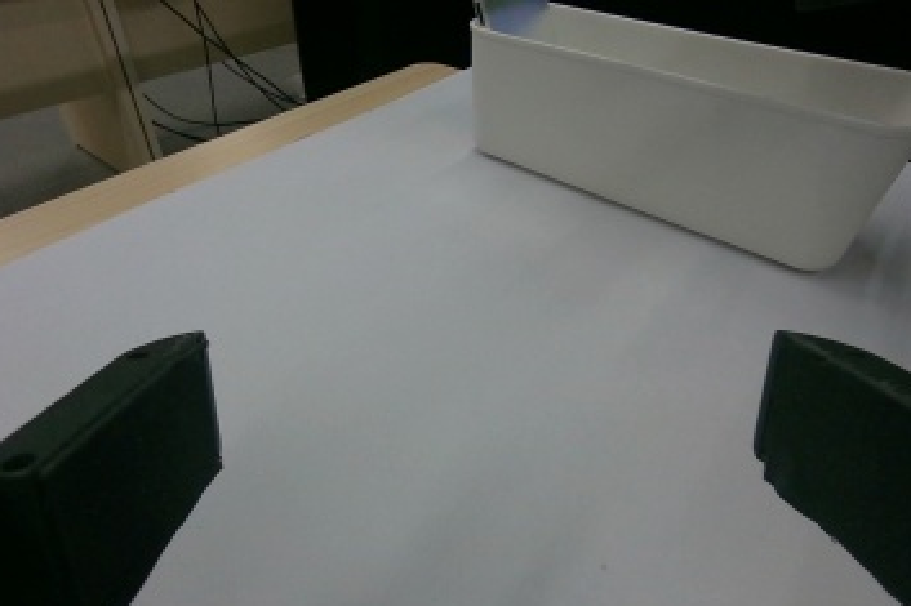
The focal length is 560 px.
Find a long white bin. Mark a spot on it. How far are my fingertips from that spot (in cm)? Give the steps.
Where the fingertips would meet: pixel (488, 346), depth ~ 11.4 cm
Long white bin: pixel (692, 143), depth ~ 32.8 cm
Forward = object depth - fingertip depth = 32.8 - 11.4 = 21.4 cm
Right of the fingertips ~ 13.9 cm
Down from the fingertips ~ -10.6 cm
Straight-line distance = sqrt(forward**2 + right**2 + down**2) = sqrt(21.4**2 + 13.9**2 + (-10.6)**2) = 27.6 cm
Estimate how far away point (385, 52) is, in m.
1.360
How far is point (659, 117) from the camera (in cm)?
33.3
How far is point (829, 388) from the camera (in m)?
0.086
